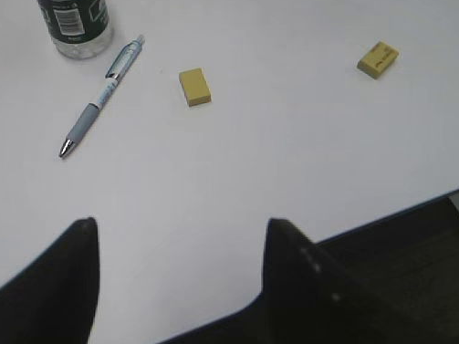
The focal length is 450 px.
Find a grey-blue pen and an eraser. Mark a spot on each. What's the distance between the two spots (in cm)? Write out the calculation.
Grey-blue pen: pixel (131, 50), depth ≈ 43.7 cm
Eraser: pixel (381, 56), depth ≈ 41.2 cm
Difference across the image ≈ 23.0 cm
Depth difference = 43.7 − 41.2 = 2.5 cm
Straight-line distance = √(difference across the image² + depth difference²) = √(23.0² + 2.5²) = 23.1 cm
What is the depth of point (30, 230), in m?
0.352
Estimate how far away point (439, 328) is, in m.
0.993
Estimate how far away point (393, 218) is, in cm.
34.9
